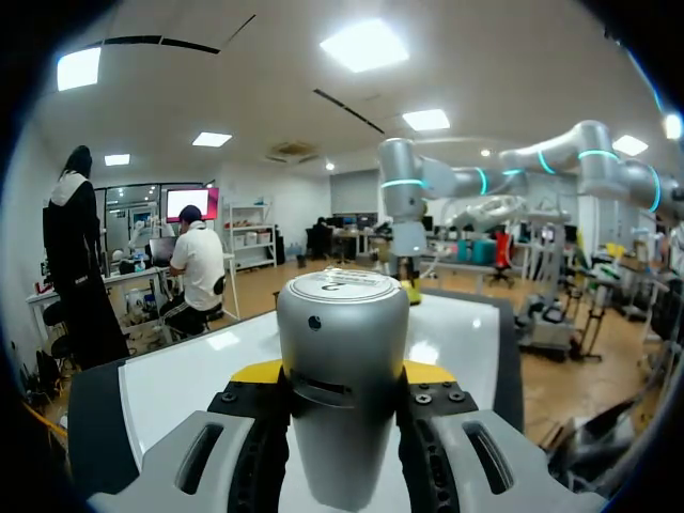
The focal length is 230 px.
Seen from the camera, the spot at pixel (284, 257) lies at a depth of 5.641 m.
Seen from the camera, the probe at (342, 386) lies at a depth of 0.071 m.
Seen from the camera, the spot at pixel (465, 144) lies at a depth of 3.332 m.
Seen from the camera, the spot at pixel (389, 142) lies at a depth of 0.473 m.
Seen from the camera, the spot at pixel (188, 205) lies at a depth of 1.438 m.
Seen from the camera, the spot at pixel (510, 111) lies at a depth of 1.919 m.
